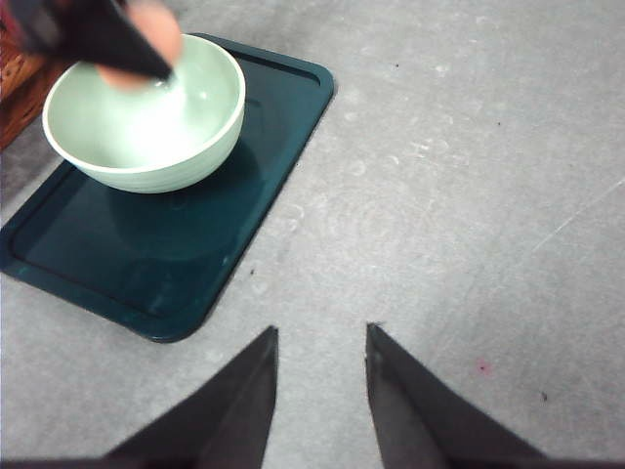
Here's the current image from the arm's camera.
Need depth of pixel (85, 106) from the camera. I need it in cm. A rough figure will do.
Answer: 32 cm
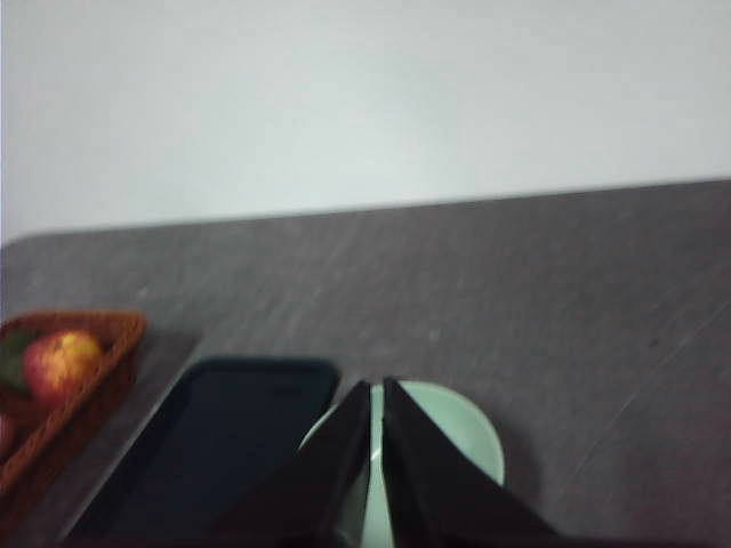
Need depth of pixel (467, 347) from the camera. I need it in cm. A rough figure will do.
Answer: 48 cm
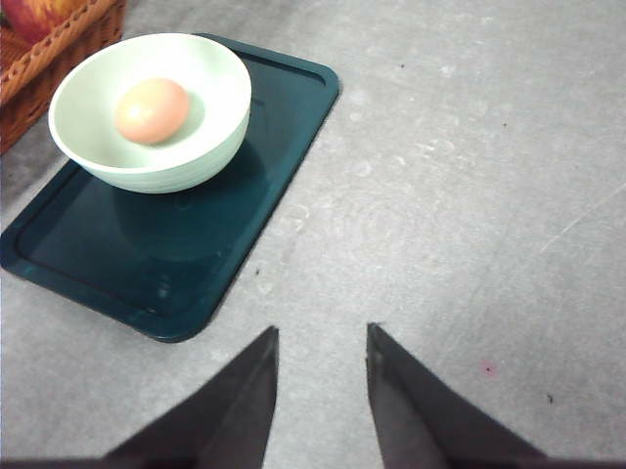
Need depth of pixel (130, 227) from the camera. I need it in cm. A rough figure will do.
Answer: 31 cm
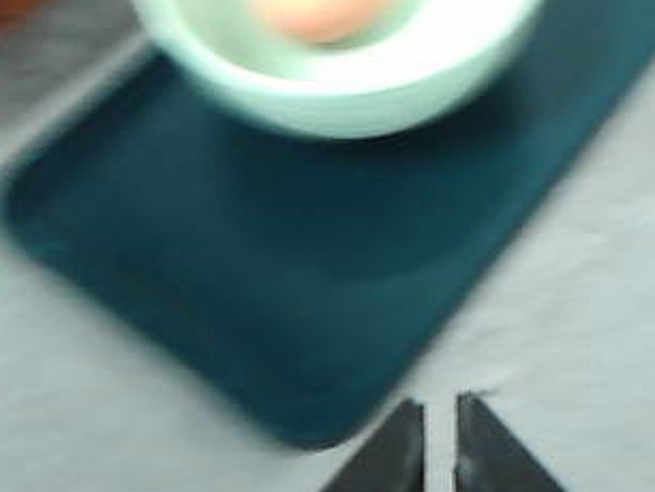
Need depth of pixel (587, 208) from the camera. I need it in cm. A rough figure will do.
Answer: 32 cm
